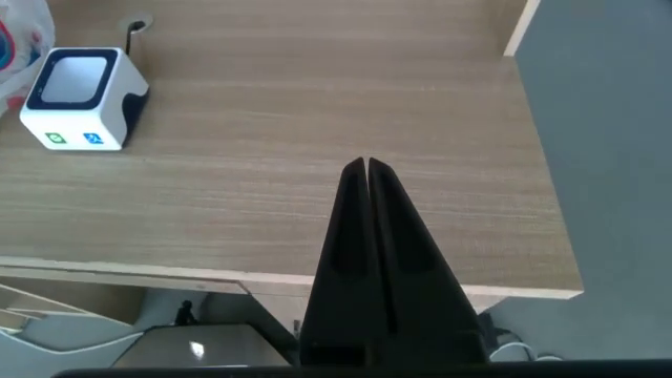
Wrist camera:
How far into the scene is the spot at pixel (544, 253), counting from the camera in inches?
~13.9 inches
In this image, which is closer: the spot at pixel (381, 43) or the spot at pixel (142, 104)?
The spot at pixel (142, 104)
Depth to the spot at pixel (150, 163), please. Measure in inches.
~16.4 inches
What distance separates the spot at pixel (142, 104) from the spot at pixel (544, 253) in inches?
~20.5 inches
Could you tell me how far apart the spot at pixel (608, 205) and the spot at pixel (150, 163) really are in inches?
~55.7 inches
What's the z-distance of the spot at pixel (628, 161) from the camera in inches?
~50.7 inches
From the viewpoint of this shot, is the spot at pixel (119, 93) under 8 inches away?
No
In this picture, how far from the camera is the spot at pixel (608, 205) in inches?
~47.0 inches
